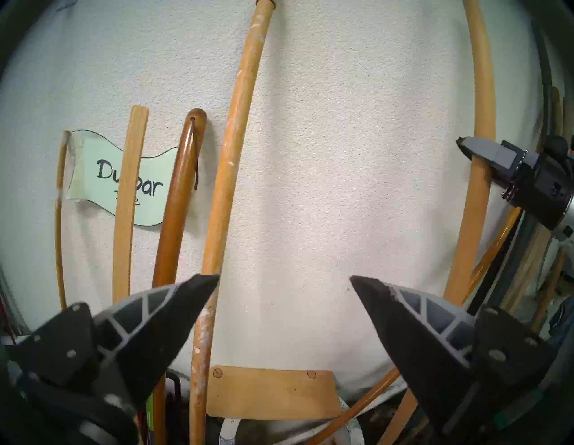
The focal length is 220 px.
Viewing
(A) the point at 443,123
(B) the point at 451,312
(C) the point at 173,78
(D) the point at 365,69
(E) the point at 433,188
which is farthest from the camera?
(E) the point at 433,188

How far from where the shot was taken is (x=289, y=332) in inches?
21.24

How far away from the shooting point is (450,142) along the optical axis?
38.7 centimetres

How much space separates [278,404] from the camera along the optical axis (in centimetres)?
51.2

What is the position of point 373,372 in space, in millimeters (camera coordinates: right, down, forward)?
(297, 510, 667)

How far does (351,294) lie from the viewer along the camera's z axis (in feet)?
1.666

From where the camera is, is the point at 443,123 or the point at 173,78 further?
the point at 443,123

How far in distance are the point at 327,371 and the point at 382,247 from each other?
1.445 ft

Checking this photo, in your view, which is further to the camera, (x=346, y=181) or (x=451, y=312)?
(x=346, y=181)

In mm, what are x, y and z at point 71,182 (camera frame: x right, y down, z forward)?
(-391, -72, 330)

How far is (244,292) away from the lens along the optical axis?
476 millimetres

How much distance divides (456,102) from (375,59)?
187mm

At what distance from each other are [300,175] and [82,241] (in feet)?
1.541

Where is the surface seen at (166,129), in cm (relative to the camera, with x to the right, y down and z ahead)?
(-19.4, -15.0, 33.4)

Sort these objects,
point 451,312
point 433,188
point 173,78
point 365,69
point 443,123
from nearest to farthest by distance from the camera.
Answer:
point 451,312, point 173,78, point 365,69, point 443,123, point 433,188

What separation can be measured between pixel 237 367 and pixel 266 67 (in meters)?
0.713

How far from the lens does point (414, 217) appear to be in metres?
0.444

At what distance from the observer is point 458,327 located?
63mm

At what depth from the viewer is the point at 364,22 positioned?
29.6 centimetres

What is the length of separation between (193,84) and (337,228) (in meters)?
0.358

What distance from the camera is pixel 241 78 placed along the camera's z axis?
247 millimetres

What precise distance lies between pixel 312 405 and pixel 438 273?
0.483m

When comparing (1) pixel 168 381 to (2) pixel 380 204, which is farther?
(1) pixel 168 381
